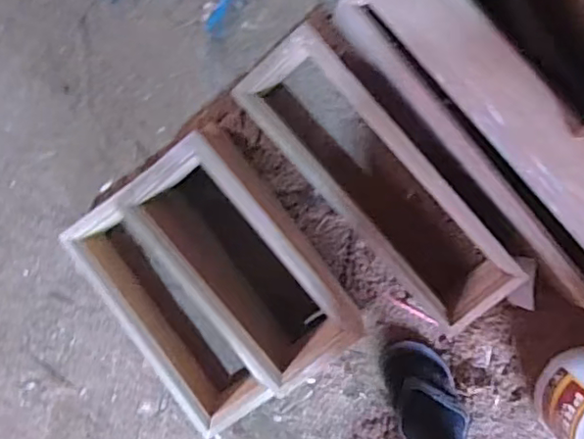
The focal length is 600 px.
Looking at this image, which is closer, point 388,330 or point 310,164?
point 310,164

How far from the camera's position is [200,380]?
985mm

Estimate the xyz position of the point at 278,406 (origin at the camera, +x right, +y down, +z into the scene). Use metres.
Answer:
(-0.023, 0.329, 1.061)

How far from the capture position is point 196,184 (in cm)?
87.6

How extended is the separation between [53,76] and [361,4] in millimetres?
518

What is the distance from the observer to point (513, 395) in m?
1.04

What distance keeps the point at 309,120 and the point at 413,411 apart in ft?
1.77

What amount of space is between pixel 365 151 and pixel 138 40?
0.41 m

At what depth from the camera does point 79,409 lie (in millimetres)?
1068

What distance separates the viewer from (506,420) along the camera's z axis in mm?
1051

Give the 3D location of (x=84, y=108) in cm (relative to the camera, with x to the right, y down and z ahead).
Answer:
(-34.3, -18.4, 99.8)

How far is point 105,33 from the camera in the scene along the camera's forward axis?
98.1 cm

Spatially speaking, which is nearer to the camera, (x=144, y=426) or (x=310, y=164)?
(x=310, y=164)

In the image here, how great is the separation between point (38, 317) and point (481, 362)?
764mm

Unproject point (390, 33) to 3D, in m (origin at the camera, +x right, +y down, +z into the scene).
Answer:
(0.137, -0.259, 0.842)

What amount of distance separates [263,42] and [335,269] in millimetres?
395

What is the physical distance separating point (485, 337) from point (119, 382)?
25.17 inches

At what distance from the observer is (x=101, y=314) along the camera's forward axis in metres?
1.03

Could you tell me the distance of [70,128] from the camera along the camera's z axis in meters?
1.00

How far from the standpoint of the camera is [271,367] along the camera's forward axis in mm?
805

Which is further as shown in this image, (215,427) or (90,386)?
(90,386)
